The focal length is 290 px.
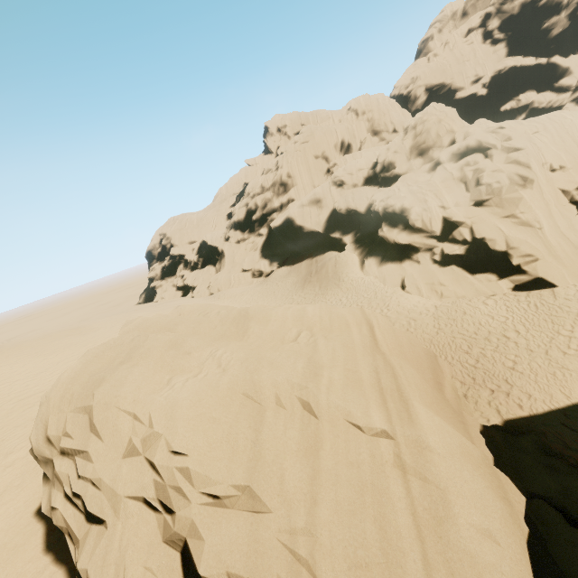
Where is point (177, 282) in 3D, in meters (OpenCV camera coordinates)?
(-21.89, -1.33, 56.72)

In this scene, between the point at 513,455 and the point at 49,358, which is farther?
the point at 49,358

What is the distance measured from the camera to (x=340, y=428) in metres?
4.89

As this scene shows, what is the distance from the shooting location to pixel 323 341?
7195mm

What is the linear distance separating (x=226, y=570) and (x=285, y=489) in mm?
1128

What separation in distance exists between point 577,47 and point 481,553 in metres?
78.3

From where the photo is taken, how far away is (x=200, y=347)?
655cm

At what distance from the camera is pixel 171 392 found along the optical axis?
5.11 m

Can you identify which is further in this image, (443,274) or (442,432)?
(443,274)

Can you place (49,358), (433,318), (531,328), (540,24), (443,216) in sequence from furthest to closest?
(540,24) → (443,216) → (49,358) → (433,318) → (531,328)

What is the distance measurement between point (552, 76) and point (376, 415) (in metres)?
74.1

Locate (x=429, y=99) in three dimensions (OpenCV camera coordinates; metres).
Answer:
(28.25, -38.05, 58.12)

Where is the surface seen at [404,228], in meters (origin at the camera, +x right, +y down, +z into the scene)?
(8.85, -4.61, 22.20)

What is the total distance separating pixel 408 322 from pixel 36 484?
16104 mm

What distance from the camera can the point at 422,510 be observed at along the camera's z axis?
3938 mm

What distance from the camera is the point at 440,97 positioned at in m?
57.5

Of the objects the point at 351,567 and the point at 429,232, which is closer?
the point at 351,567

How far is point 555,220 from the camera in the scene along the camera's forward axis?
16.2 meters

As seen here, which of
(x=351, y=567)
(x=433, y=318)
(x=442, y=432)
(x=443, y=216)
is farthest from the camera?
(x=443, y=216)

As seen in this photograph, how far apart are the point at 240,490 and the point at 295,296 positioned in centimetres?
2235

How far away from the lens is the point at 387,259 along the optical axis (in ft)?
74.5

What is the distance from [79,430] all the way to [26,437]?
732 cm

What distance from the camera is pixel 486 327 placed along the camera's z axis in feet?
44.4
